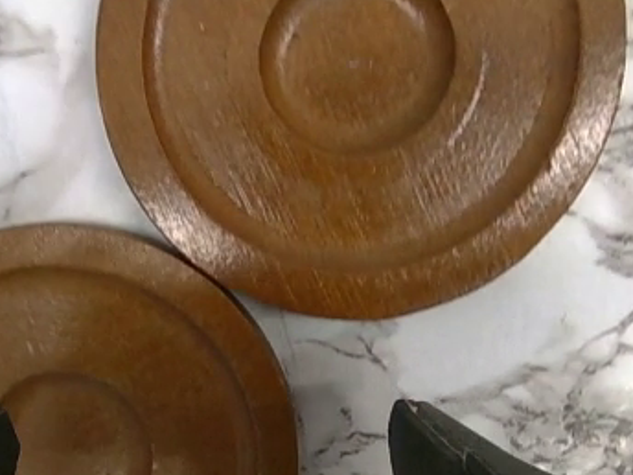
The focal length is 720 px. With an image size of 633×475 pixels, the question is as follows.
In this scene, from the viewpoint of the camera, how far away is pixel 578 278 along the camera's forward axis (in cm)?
17.3

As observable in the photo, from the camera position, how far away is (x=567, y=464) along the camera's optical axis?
0.174 m

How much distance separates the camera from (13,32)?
0.536 feet

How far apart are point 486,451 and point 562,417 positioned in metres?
0.071

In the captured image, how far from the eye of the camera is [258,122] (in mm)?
158

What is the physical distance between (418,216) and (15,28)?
10.0 centimetres

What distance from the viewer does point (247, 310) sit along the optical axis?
16.9 cm

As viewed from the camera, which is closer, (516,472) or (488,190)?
(516,472)

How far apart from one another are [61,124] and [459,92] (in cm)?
8.8

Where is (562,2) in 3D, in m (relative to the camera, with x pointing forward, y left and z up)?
(0.161, -0.050, 0.047)

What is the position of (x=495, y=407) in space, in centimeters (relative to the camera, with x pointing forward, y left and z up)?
(17.3, -4.2, -4.1)

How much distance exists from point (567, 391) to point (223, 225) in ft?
0.294

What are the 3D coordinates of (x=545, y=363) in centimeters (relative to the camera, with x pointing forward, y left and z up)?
(17.3, -5.3, -3.0)

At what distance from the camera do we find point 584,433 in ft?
0.572

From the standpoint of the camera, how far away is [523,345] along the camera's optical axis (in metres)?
0.172

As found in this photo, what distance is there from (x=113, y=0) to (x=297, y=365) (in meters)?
0.090

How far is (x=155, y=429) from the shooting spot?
0.543 feet

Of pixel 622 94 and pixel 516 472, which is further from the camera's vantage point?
pixel 622 94

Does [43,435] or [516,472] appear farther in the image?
[43,435]

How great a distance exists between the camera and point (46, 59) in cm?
16.4

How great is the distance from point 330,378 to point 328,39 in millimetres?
76
